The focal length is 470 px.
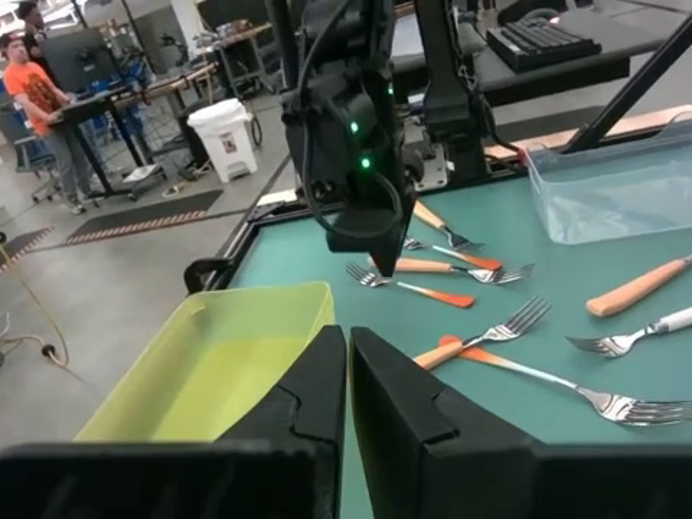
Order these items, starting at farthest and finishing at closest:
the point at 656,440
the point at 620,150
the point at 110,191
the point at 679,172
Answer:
the point at 110,191 → the point at 620,150 → the point at 679,172 → the point at 656,440

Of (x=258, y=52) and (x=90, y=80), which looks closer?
(x=90, y=80)

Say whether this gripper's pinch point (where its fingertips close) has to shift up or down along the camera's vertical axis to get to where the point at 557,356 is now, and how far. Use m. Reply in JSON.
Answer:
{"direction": "down", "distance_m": 0.064}

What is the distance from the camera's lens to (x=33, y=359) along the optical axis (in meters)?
2.485

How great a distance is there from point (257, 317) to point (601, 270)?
0.370m

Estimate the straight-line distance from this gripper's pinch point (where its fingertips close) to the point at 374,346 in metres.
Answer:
0.018

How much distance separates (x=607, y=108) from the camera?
66.7 cm

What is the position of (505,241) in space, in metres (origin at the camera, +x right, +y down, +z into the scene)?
(0.193, -0.022, 0.591)

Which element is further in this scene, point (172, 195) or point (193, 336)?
point (172, 195)

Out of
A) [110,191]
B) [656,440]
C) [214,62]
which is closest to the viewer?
[656,440]

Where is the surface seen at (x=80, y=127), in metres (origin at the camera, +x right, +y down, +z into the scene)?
(-2.584, -1.284, 4.307)

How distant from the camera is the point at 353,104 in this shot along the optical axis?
1.245ft

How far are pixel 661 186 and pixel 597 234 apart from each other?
0.074m

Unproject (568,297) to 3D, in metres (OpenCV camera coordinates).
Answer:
(0.217, 0.038, 0.477)

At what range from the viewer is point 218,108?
398.0 centimetres

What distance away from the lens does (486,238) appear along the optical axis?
607 mm

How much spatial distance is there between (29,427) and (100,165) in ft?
10.872

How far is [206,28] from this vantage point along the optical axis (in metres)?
5.328

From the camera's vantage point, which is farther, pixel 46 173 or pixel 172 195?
pixel 46 173

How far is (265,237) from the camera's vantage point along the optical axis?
2.568ft

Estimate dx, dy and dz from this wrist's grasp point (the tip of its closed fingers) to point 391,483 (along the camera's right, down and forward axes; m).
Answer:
(0.007, 0.015, -0.036)

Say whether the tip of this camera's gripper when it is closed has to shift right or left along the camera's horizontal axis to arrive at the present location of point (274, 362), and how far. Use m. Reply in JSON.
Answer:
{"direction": "left", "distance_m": 0.079}

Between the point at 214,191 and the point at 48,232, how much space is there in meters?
1.852

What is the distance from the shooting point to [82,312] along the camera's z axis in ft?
9.241

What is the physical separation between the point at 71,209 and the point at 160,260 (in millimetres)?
2493

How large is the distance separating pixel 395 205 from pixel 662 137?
0.407 metres

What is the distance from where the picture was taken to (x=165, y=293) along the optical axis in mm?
2733
